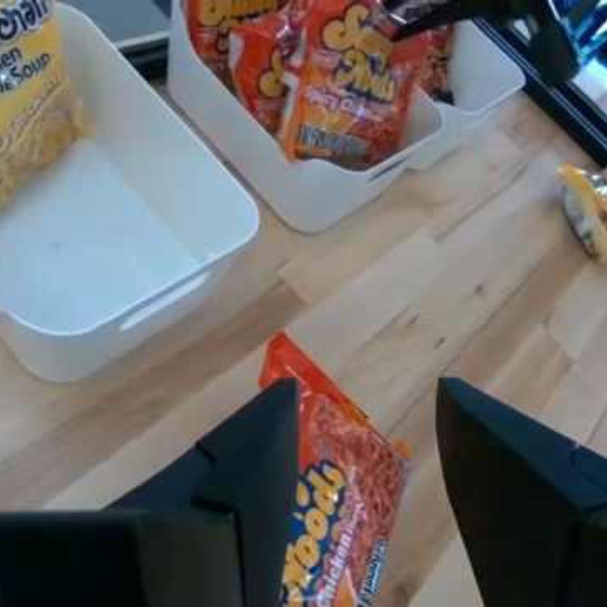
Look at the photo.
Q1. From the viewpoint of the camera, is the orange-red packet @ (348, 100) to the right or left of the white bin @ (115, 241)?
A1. Right.

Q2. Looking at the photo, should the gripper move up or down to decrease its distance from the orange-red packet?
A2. Up.

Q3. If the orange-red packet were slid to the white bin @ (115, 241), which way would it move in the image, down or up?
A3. Down.

